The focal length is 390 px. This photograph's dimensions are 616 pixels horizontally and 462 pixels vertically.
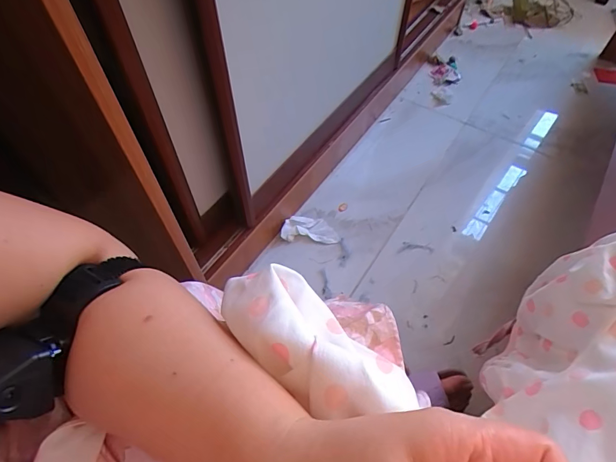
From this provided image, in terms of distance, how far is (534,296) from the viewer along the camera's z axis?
1.134ft

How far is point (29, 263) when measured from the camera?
0.715 feet

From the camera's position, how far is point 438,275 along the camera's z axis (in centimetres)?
74.4

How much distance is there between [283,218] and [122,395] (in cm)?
61.4

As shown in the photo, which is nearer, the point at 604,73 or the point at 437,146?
the point at 437,146

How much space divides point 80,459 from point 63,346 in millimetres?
66

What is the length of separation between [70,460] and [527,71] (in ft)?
4.078

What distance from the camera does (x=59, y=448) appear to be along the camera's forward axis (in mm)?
223

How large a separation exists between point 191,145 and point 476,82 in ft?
2.582

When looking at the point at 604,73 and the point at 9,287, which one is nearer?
the point at 9,287

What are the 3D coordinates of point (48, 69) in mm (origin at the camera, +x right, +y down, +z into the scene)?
(-233, -145, 349)

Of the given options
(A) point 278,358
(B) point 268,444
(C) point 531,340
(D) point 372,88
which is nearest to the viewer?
(B) point 268,444

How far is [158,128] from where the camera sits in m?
0.476

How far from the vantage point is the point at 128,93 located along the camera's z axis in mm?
437

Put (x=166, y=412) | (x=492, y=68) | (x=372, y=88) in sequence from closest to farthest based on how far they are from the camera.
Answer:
(x=166, y=412) → (x=372, y=88) → (x=492, y=68)

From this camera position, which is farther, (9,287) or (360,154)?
(360,154)

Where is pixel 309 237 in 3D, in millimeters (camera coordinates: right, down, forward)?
(3, 14, 800)

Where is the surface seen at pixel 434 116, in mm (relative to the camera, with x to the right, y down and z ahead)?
(325, -294, 1000)

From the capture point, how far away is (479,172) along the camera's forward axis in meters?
0.882

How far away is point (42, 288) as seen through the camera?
0.728 feet

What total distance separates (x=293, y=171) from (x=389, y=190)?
25.2 centimetres

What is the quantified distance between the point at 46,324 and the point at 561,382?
32.8 cm

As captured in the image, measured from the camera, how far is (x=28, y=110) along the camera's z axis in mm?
426
